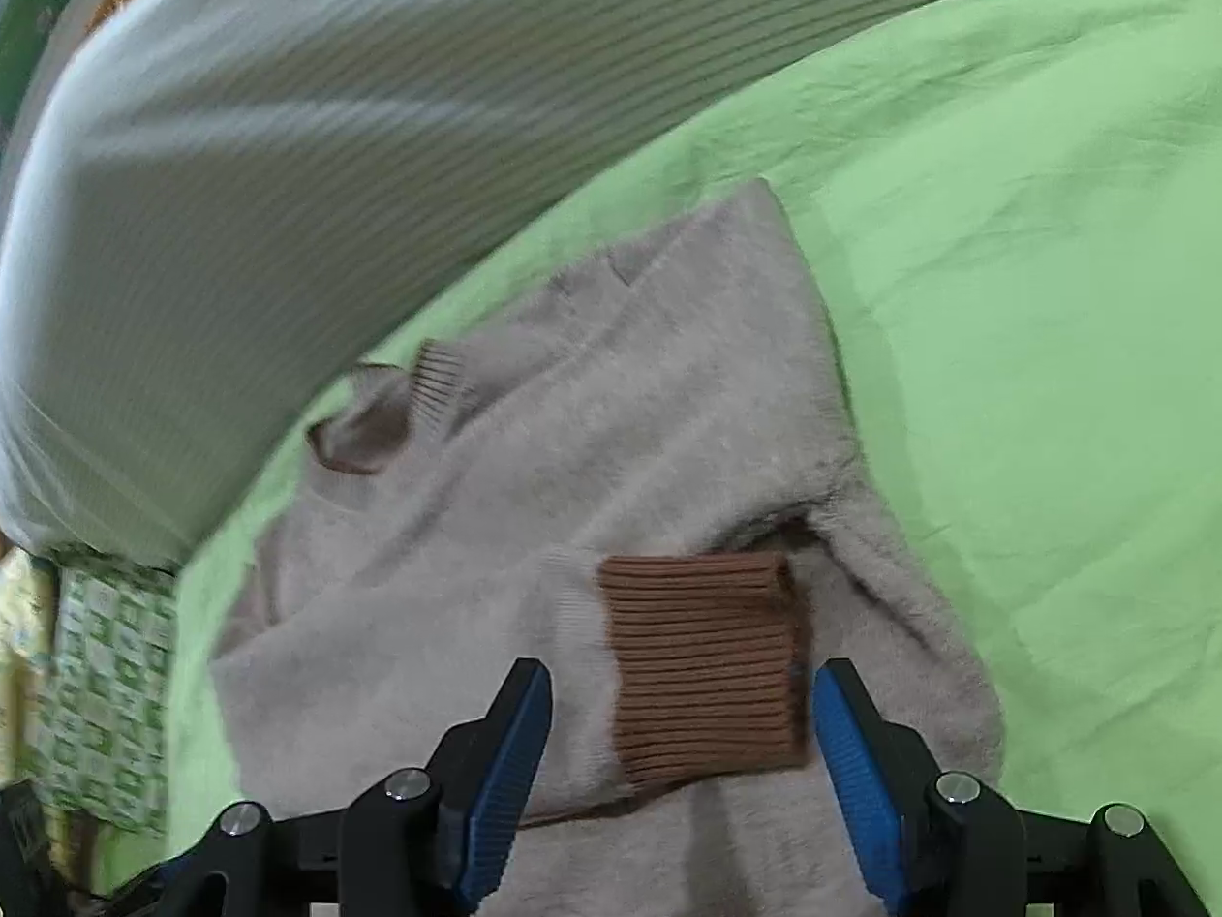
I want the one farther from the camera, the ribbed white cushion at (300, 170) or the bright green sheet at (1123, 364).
The ribbed white cushion.
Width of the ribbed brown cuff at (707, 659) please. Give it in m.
0.056 m.
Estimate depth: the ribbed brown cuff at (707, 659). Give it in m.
0.171 m.
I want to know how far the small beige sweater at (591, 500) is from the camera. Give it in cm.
22.9 cm.
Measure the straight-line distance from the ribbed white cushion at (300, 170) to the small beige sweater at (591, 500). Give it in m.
0.248 m.
